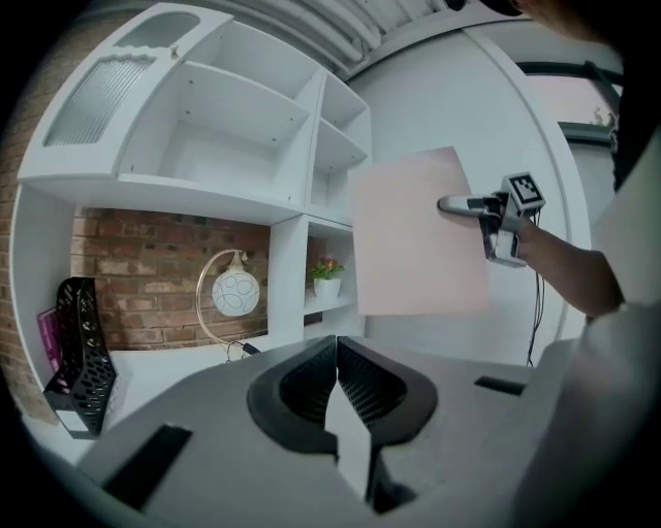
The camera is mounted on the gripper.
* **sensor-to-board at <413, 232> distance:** 26 cm
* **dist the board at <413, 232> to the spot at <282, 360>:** 27 cm
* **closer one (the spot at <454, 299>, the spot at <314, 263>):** The spot at <454, 299>
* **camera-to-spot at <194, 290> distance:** 43 cm
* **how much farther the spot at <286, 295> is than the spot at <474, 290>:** 22 cm
